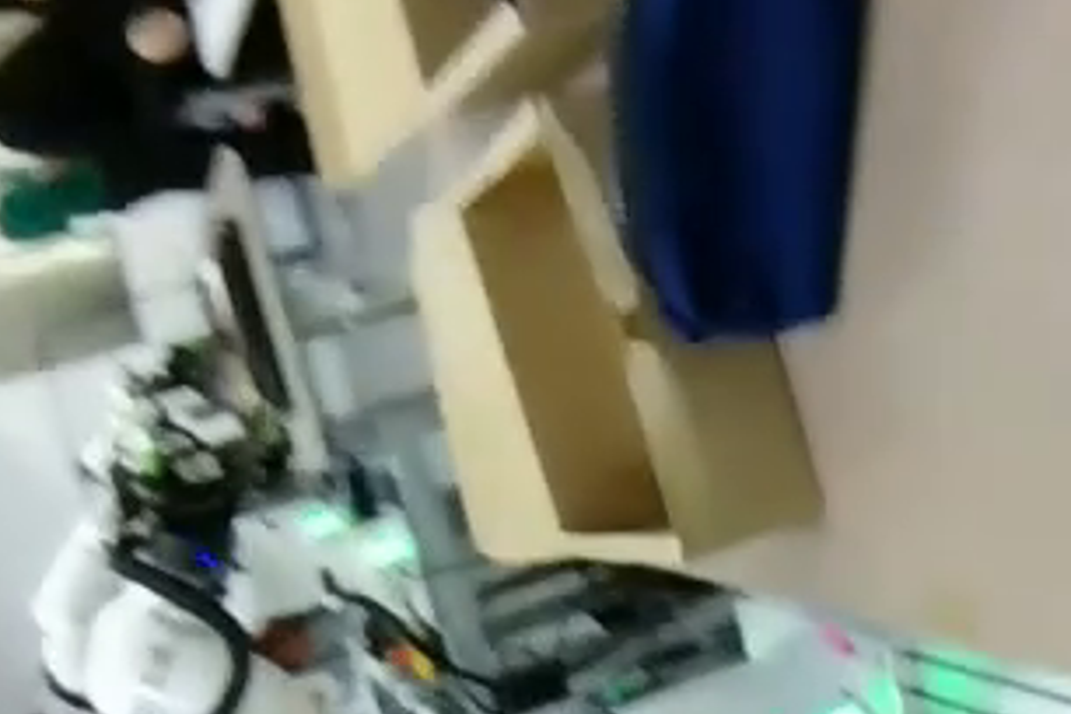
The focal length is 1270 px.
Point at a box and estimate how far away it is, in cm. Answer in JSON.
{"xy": [607, 439], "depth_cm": 81.0}
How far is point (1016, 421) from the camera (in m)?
0.492
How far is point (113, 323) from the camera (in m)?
5.323
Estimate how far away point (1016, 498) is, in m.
0.507
